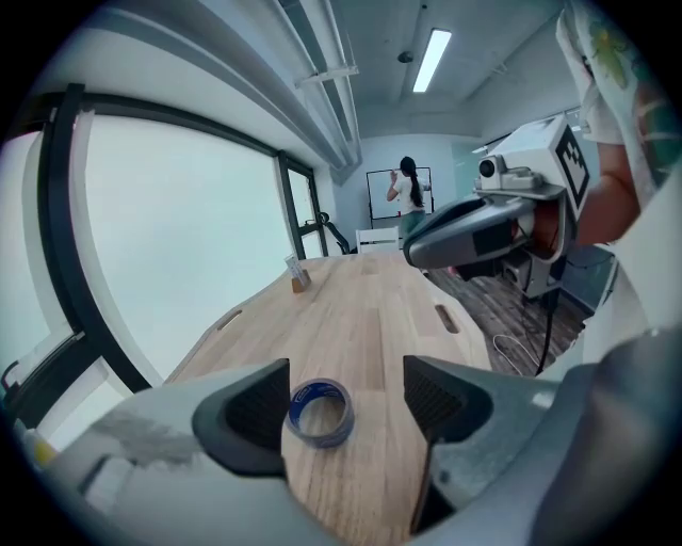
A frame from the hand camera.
Operator: Compare the depth of point (201, 203) and the whiteboard at pixel (380, 198); which is closer to the camera?
Robot: Point (201, 203).
Operator: Report the depth value at point (418, 296).
Robot: 45.6 centimeters.
Operator: What's the range from the camera to point (444, 197)?
Robot: 254.4 centimeters.
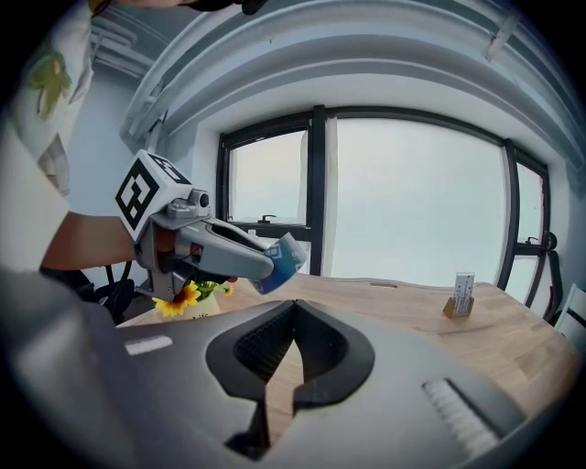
Operator: Compare the depth of point (252, 147) and point (222, 273); which is closer to the camera?
Robot: Point (222, 273).
Operator: Report the depth value at the roll at pixel (285, 259).
Robot: 15.3 centimeters.
Operator: What's the range from the camera to point (387, 240)?
Robot: 79.7 centimeters.
